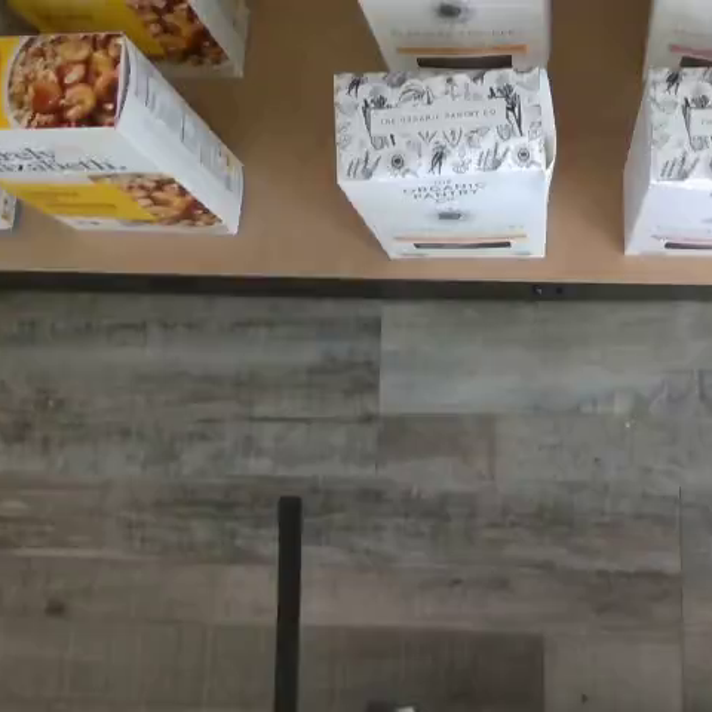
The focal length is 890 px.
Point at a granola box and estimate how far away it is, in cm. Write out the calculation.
Position in the image: (420, 33)
Edges: (376, 35), (549, 35)
Size in the image = 549 - 376 = 173 px
Physical size ≈ 11.9 cm
Depth = focal length * physical size / size in the image = 890 * 11.9 / 173 = 61.2 cm
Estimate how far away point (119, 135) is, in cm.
51.2
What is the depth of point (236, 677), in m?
0.73
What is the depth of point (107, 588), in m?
0.74
